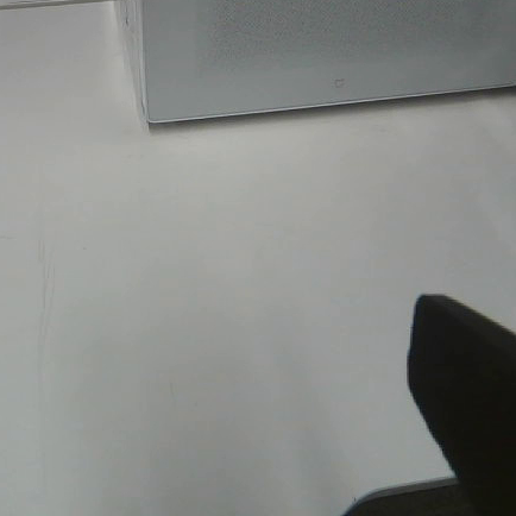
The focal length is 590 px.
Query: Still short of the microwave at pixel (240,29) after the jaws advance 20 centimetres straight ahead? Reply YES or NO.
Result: YES
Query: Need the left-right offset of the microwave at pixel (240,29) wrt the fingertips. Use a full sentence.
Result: Lining my fingers up with the microwave at pixel (240,29) takes a sideways move of 0.056 metres to the right.
